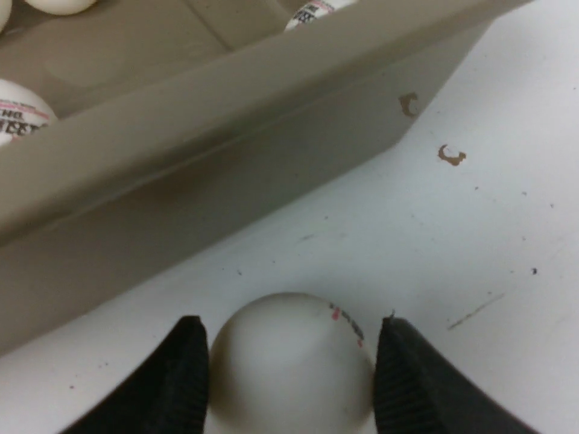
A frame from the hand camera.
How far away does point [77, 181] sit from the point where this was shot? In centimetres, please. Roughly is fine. About 8 centimetres.
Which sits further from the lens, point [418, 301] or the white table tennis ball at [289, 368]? Point [418, 301] is the more distant one.
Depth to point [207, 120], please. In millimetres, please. 84 millimetres or so.
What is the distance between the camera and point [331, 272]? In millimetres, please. Around 177 millimetres.
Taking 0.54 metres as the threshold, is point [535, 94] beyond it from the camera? No.
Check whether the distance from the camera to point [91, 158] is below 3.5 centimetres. No.
